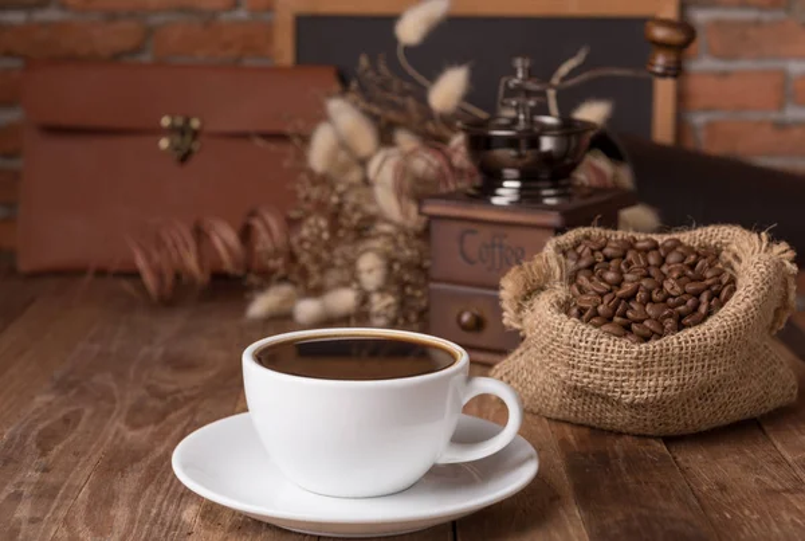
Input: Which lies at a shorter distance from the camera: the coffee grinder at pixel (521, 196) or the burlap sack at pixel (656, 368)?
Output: It's the burlap sack.
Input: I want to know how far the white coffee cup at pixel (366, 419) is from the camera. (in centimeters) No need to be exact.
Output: The white coffee cup at pixel (366, 419) sits about 79 centimeters away.
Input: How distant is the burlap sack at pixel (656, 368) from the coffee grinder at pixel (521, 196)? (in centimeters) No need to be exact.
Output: ~19 centimeters
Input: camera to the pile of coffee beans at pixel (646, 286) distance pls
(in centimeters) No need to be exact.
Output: Depth: 94 centimeters.
